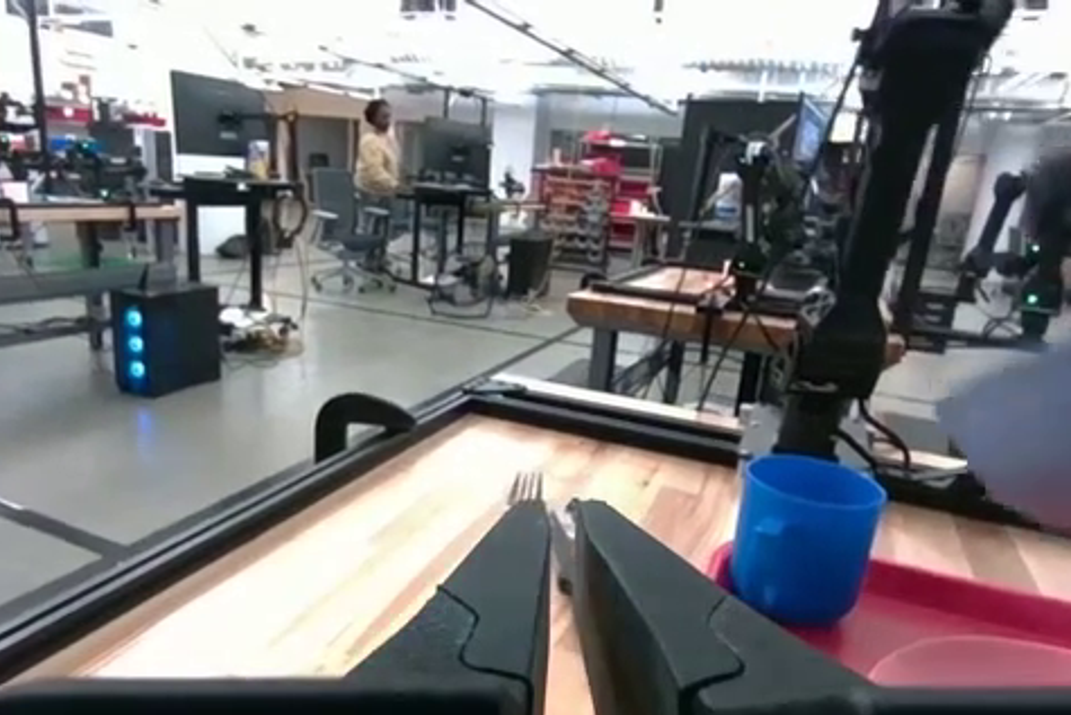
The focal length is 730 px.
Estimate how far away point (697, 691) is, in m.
0.065
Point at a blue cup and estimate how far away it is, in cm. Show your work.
Location: (810, 506)
Endpoints: (740, 525), (869, 557)
Size in pixels = sqrt((869 - 740)**2 + (557 - 525)**2) = 133 px
True size ~ 8.0 cm
Distance = focal length * true size / size in pixels = 730 * 8.0 / 133 = 43.9 cm
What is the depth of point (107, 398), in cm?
344.7
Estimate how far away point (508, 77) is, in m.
5.277
